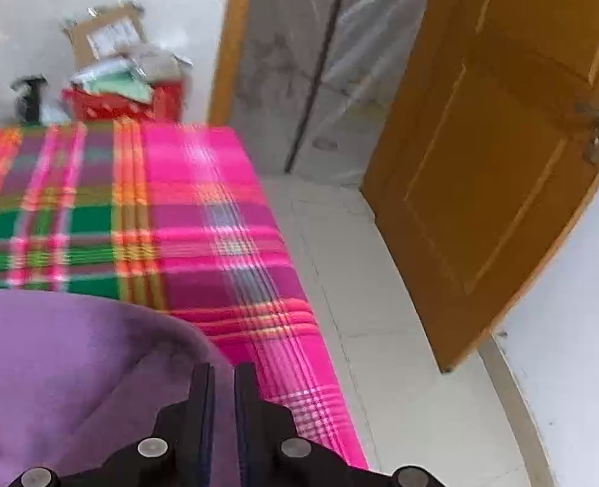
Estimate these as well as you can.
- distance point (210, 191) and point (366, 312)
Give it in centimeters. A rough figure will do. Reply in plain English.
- The Euclidean distance from point (210, 191) to point (366, 312) measures 105cm.
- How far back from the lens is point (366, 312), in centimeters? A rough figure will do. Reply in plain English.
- In this image, the depth of point (366, 312) is roughly 129cm.
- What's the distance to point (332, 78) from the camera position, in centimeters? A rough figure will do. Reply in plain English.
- The camera sees point (332, 78) at a depth of 152cm.
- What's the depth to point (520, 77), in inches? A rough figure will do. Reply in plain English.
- The distance between the lens and point (520, 77) is 36in.
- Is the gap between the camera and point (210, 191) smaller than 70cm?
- Yes.
